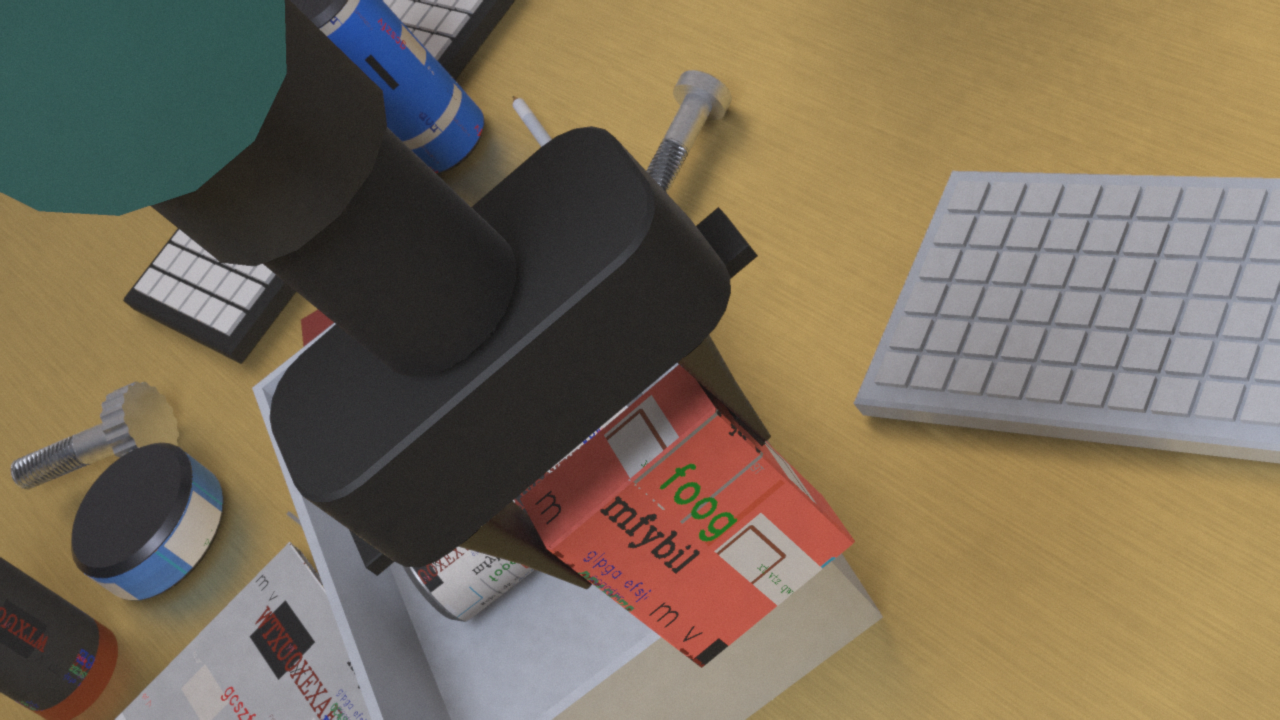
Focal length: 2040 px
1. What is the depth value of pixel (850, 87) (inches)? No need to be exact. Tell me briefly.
Approximately 41 in.
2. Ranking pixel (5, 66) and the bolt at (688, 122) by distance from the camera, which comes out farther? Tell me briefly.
Farther: the bolt at (688, 122)
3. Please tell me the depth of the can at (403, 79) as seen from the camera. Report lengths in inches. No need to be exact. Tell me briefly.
45 in.
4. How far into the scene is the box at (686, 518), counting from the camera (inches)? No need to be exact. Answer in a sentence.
The box at (686, 518) sits about 22 in away.
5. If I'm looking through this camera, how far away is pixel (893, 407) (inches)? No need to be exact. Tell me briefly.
Somewhere near 35 in.
